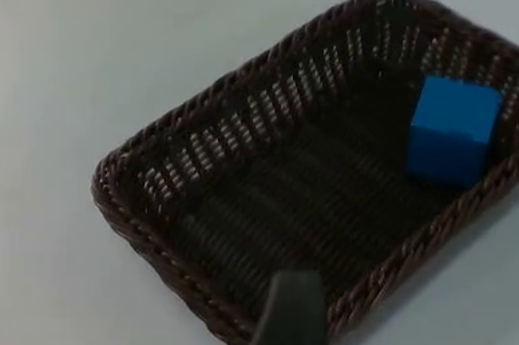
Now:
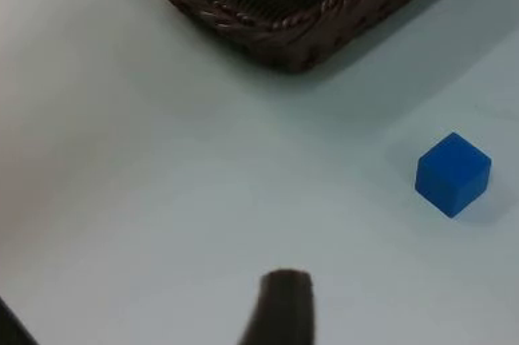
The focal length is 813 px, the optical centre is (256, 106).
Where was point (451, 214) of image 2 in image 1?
out of view
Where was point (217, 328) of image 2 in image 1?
out of view
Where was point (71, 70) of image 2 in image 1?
[49, 337]
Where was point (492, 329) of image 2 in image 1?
out of view
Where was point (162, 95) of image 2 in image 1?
out of view
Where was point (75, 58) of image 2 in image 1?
[54, 320]
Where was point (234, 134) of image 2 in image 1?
out of view
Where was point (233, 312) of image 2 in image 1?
out of view
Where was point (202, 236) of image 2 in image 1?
out of view
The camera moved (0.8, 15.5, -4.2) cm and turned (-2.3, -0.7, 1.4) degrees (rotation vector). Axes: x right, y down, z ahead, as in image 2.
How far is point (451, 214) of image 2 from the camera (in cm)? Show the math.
Match in image 1: out of view, so can't triangulate
Estimated depth ≈ 46.9 cm
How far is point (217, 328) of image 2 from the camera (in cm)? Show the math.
Match in image 1: out of view, so can't triangulate
Estimated depth ≈ 43.3 cm
